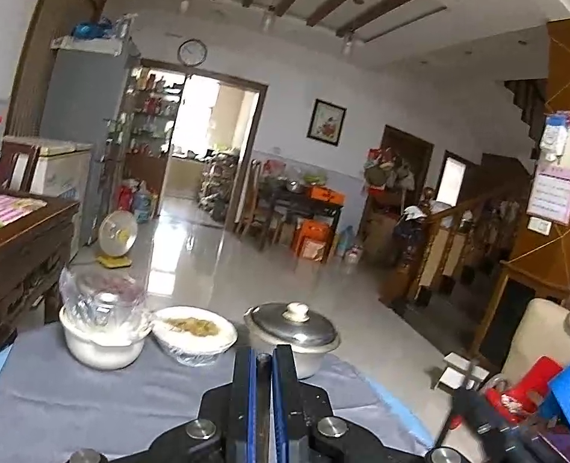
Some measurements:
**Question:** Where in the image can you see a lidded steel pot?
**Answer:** (295,330)

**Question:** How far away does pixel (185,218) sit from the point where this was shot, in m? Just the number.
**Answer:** 5.01

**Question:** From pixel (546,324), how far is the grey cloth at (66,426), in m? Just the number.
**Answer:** 2.12

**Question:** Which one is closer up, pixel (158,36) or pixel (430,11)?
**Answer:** pixel (430,11)

